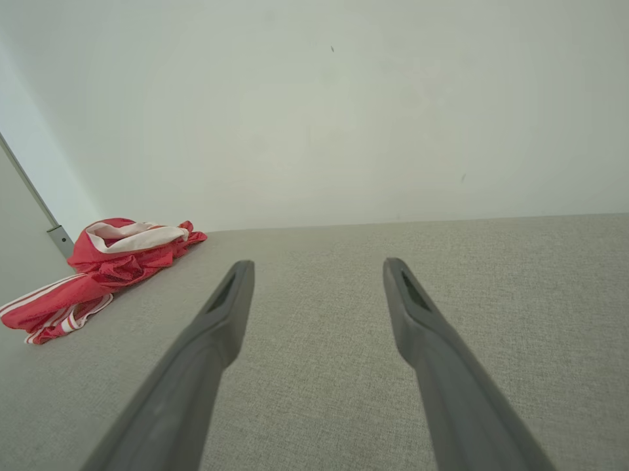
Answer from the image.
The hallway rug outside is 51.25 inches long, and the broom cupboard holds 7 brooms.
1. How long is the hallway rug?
51.25 inches
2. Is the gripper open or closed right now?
It's open
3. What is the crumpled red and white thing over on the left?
It looks like a piece of red fabric with white stripes, possibly a garment.
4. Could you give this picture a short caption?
Gripper facing a crumpled cloth and a bare wall
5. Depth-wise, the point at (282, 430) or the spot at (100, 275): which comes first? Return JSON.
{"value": "point at (282, 430)"}
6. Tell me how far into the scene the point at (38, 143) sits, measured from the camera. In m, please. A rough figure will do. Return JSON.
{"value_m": 0.97}
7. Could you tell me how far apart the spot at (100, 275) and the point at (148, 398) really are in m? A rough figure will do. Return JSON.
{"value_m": 0.46}
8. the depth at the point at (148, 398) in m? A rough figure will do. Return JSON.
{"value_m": 0.06}
